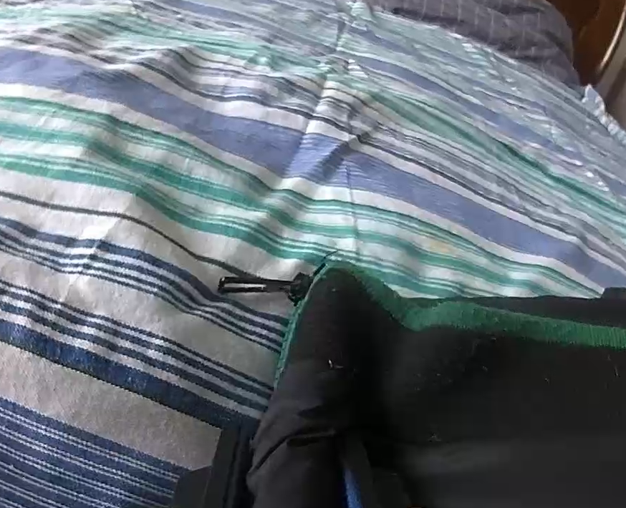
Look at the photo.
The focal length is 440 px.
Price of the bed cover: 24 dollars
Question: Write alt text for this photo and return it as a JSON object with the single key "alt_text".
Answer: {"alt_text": "A black fabric item with green edging and a black cord pull lying on a bed with a blue, green and white striped cover"}

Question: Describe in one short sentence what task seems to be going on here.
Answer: Someone or something seems to be handling a dark fabric item on a bed, perhaps to fold or move it.

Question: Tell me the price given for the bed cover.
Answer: 24 dollars

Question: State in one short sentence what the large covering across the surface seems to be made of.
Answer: It seems to be made of woven fabric, possibly cotton.

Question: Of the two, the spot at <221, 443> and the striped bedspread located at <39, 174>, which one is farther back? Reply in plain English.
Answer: The striped bedspread located at <39, 174>, it's more distant.

